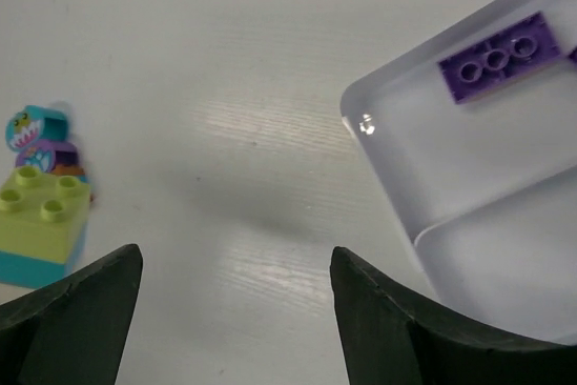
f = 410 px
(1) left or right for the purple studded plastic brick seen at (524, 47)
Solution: The answer is right.
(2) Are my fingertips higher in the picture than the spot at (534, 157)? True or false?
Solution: False.
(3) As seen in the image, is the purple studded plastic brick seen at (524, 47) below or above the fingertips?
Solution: In the image, the purple studded plastic brick seen at (524, 47) is above the fingertips.
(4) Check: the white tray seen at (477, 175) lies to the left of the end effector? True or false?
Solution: False
